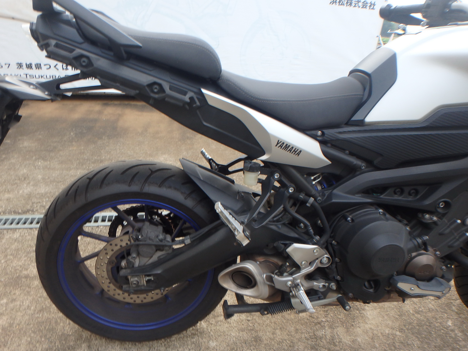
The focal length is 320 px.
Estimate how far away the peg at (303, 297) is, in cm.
86.7
